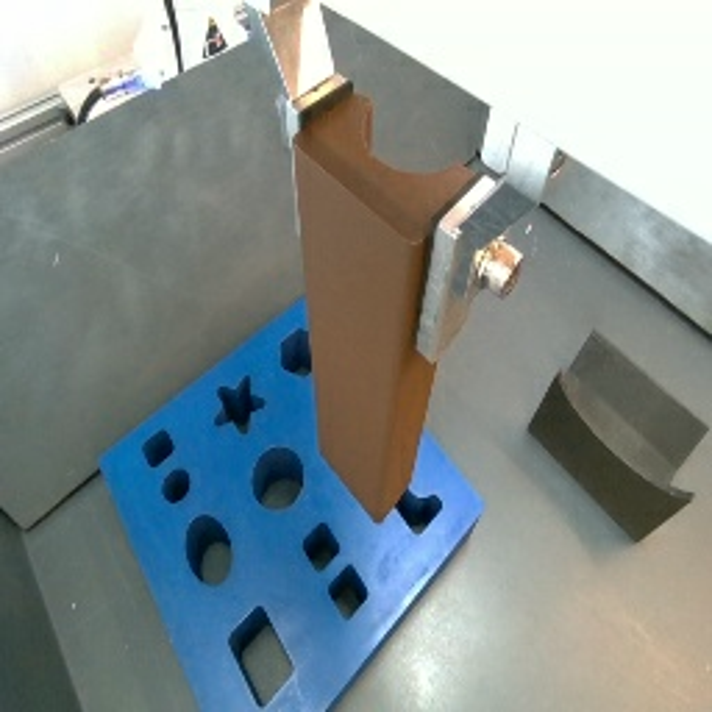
Give the depth of the spot at pixel [443, 507] relative to the camera. Report lengths in mm. No need to be exact. Number only. 348
The spot at pixel [82, 196] is how far from the camera? Report lengths in mm. No need to be exact. Number only. 381
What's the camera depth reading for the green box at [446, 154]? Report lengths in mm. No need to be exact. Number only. Not in view
Point to the blue board, then give the depth in mm. [173, 529], 336 millimeters
